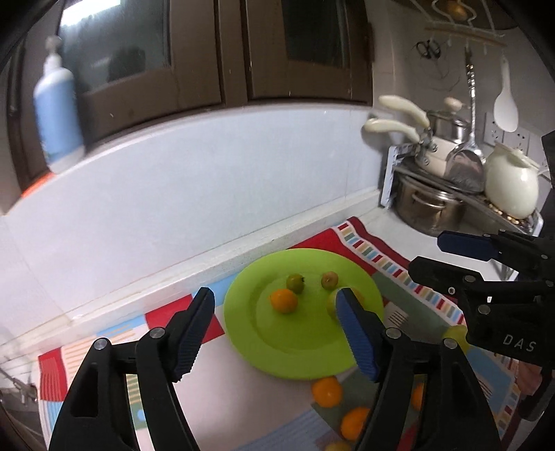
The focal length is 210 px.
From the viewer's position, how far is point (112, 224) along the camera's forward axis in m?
0.209

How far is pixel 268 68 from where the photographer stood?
0.904 feet

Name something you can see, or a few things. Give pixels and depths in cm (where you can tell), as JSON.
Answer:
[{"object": "steel pot", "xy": [430, 208], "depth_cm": 36.5}, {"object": "white jug", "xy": [510, 187]}, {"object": "lime-green plate", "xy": [302, 350], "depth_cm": 23.1}, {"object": "mat", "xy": [382, 264], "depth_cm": 34.7}, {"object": "small brownish fruit", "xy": [329, 279], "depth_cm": 30.5}, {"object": "small green fruit", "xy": [295, 283], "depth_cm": 29.6}]

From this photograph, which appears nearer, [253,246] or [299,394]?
[299,394]

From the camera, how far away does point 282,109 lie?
269 millimetres

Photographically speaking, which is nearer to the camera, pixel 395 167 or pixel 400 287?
pixel 400 287

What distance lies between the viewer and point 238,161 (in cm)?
27.2

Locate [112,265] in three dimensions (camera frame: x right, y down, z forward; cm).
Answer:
(-22.4, 4.2, 23.0)

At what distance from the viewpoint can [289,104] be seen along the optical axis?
314 mm

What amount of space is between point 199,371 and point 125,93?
1.244 ft

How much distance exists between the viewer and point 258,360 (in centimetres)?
21.3

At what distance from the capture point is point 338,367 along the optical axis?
198 mm

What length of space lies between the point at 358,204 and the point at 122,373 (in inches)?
19.13

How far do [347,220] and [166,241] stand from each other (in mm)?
341

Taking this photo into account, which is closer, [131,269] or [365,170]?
[131,269]

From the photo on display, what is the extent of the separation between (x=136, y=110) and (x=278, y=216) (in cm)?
28.4

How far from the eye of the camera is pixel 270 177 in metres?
0.314

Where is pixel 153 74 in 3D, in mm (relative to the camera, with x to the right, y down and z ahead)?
(-168, -223, 196)
